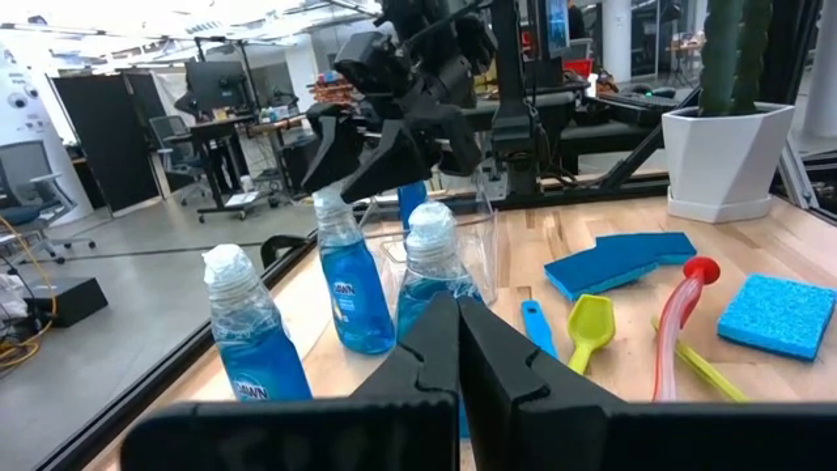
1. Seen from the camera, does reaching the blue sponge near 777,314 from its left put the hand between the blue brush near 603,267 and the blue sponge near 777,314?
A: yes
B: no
A
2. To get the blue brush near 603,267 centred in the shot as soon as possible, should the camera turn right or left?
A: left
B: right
B
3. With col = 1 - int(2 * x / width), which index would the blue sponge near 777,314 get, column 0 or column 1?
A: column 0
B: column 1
A
